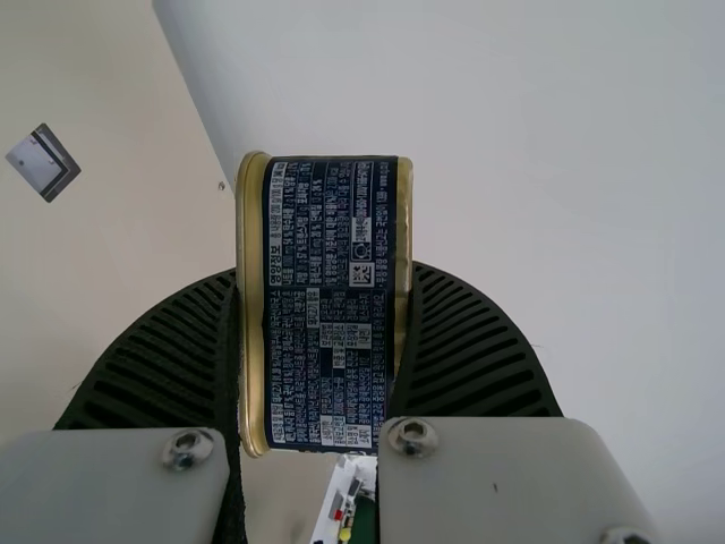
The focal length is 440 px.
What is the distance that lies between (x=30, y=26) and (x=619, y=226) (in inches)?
28.16

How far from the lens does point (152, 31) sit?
0.533 meters

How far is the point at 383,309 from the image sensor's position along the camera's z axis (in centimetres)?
11.4

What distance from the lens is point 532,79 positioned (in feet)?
1.638

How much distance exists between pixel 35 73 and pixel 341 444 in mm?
485

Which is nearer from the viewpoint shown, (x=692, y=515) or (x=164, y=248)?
(x=164, y=248)

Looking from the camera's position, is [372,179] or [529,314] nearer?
[372,179]

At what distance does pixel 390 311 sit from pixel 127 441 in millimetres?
66

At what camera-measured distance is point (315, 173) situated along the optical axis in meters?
0.115

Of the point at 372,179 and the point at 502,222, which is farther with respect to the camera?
the point at 502,222

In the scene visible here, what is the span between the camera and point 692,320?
712 millimetres

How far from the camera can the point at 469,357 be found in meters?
0.093

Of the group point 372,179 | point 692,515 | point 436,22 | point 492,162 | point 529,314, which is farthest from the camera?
point 692,515

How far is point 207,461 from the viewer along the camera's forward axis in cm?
6.3

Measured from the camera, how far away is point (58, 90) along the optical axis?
43.9cm

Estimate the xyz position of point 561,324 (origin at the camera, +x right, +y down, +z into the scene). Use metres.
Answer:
(0.373, 0.112, 0.828)

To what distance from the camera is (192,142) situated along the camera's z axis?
64.3 centimetres

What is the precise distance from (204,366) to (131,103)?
544mm

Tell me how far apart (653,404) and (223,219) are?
0.948m

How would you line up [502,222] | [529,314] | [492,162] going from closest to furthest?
[492,162], [502,222], [529,314]

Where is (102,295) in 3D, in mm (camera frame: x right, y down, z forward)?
(-326, 38, 549)

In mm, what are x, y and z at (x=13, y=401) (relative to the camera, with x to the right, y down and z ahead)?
(-374, 146, 468)
